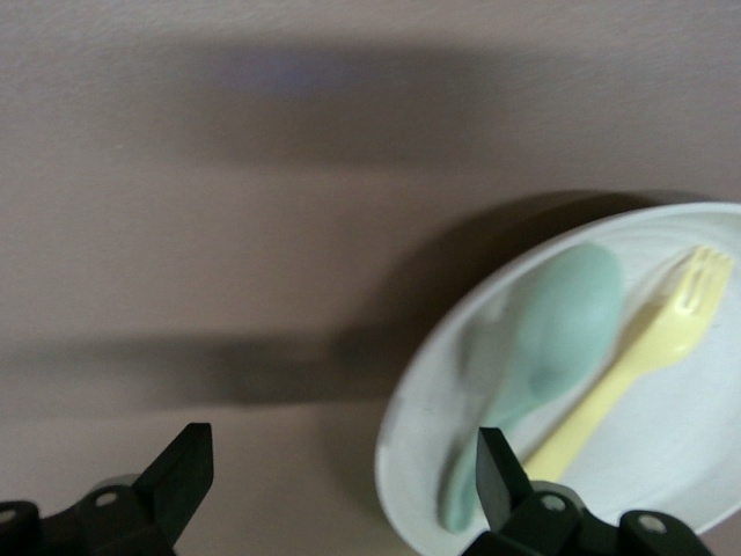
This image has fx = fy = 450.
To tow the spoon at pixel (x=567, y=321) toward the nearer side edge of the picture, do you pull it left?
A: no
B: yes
A: no
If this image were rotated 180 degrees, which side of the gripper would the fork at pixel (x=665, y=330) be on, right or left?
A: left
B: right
A: left
